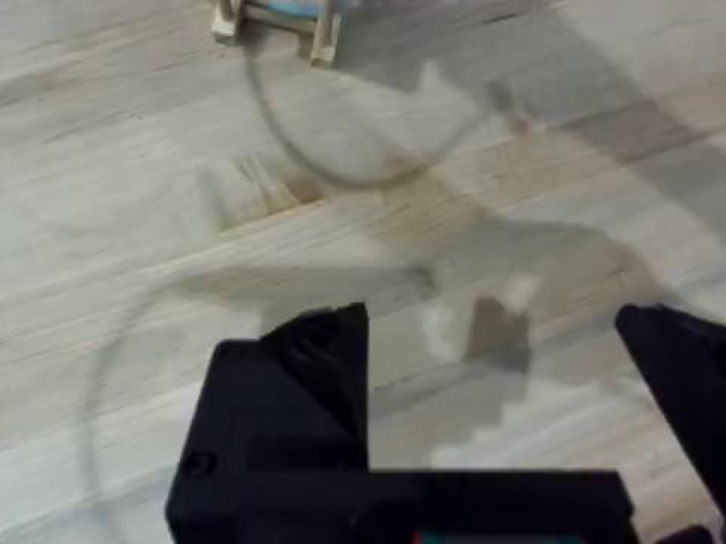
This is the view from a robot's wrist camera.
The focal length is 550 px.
Operator: From the camera, how far is pixel (71, 389)? Round it.
Robot: About 36 centimeters
Operator: Could you work out the distance between pixel (226, 278) and pixel (492, 105)? Round it.
Robot: About 23 centimeters
Operator: distance from camera to pixel (492, 105)? Round it.
Robot: About 41 centimeters
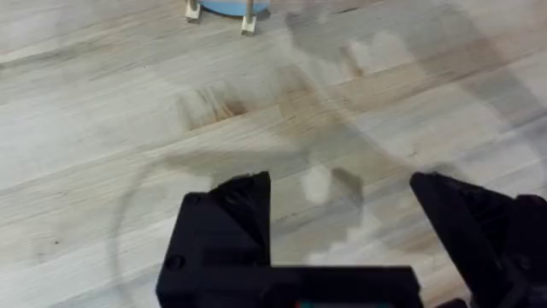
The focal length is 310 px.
Operator: From the camera, how far is pixel (219, 88)? Round it.
Robot: About 39 centimeters
Operator: Could you work out the distance between pixel (219, 88) and pixel (48, 54)? Round it.
Robot: About 20 centimeters
Operator: distance from camera to pixel (78, 188)? Round it.
Robot: About 36 centimeters
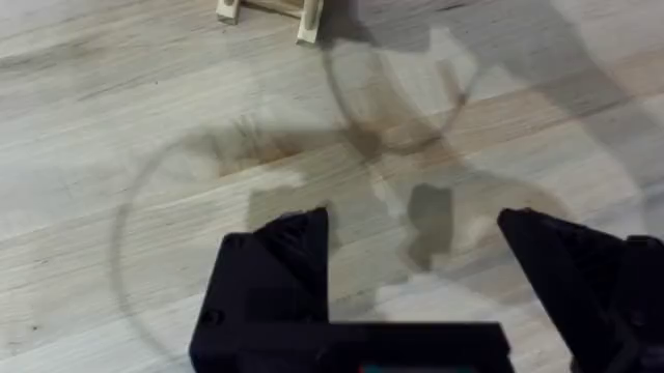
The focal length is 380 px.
Operator: From the camera, how far is pixel (315, 236)? Round it.
Robot: About 18 centimeters
Operator: Could you work out the distance between pixel (315, 236) and pixel (575, 143)? Round it.
Robot: About 33 centimeters
Operator: distance from camera to pixel (159, 226)? Round it.
Robot: About 32 centimeters
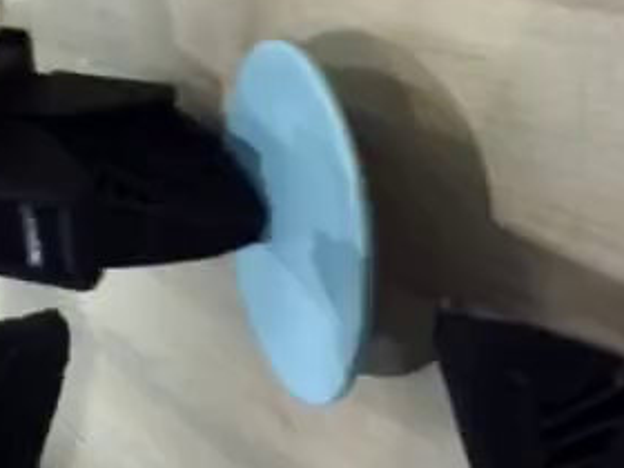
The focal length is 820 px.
Operator: From the camera, how far is pixel (306, 317)? Round it.
Robot: About 26 centimeters
Operator: Could you work out the distance between pixel (212, 330) and pixel (137, 393)? Round it.
Robot: About 9 centimeters
Operator: distance from camera to pixel (301, 248)? Round it.
Robot: About 26 centimeters
